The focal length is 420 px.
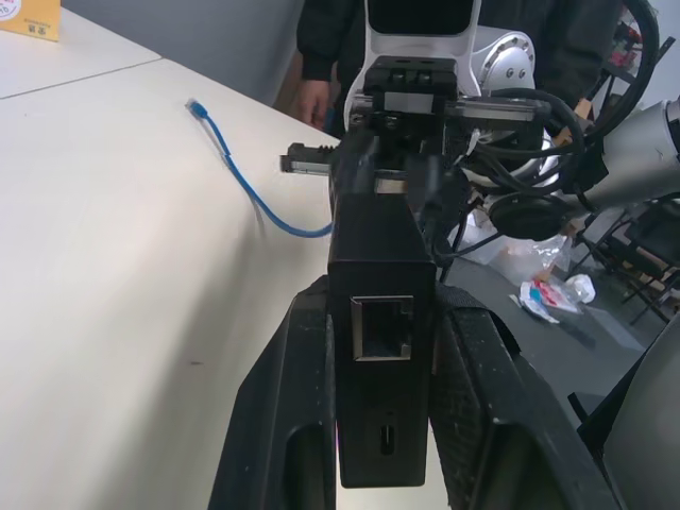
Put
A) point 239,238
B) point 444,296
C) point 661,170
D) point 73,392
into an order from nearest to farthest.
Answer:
point 444,296
point 73,392
point 661,170
point 239,238

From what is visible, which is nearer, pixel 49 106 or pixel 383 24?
pixel 383 24

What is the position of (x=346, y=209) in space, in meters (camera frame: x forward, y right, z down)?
(0.102, 0.002, -0.011)

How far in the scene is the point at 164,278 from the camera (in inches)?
9.92

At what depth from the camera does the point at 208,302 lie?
0.253 metres

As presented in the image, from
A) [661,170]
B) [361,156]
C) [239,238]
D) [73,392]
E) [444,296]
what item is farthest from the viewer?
[239,238]

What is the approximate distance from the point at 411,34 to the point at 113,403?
0.657 ft

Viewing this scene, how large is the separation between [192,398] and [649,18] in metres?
0.274

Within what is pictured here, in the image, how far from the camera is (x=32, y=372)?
0.581ft

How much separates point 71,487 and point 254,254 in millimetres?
185

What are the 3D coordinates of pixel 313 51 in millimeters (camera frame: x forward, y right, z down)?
(840, -53, -416)

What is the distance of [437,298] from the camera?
0.082 metres

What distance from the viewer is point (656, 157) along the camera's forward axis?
9.65 inches

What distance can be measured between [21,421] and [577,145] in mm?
293

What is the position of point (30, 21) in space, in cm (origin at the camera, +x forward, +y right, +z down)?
(42.9, -32.2, -24.5)

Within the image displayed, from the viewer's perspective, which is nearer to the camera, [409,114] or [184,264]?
[409,114]

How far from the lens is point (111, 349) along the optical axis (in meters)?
0.201

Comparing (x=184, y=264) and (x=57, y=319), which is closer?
(x=57, y=319)

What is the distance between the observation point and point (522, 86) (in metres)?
0.265

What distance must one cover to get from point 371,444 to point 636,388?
31.8 centimetres

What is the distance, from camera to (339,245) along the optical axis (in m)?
0.084

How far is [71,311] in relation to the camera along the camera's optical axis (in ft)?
0.680

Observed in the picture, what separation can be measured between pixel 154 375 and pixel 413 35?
191 mm
